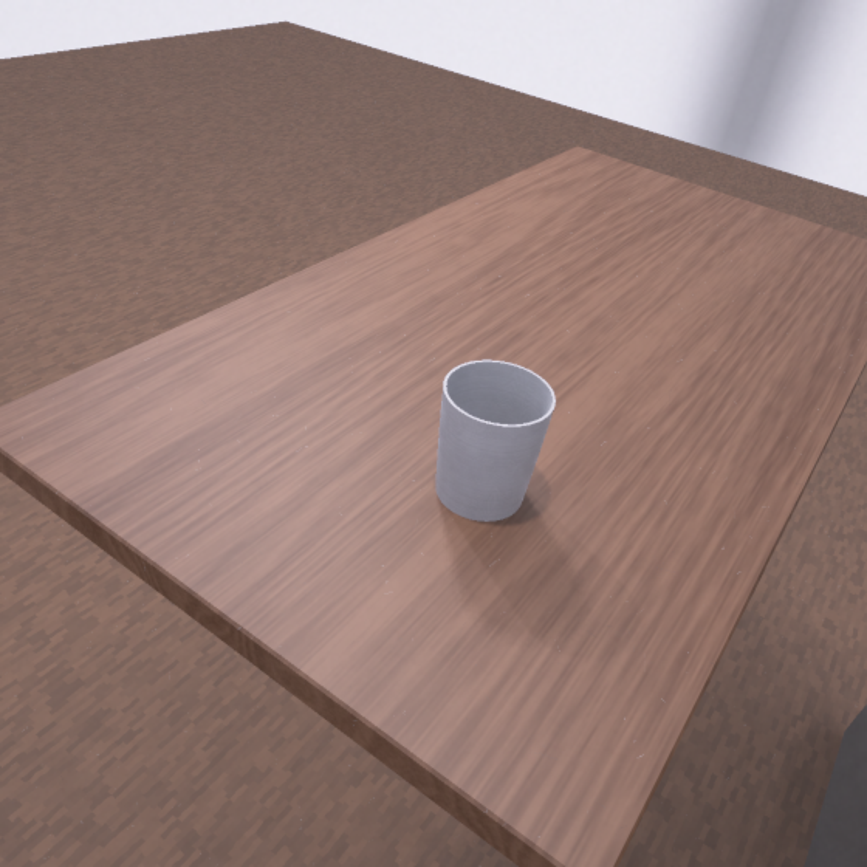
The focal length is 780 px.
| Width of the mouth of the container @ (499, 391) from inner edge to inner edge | 77 mm |
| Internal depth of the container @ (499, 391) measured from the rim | 94 mm |
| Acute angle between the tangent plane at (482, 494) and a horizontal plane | 86 degrees |
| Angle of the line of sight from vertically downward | 52 degrees |
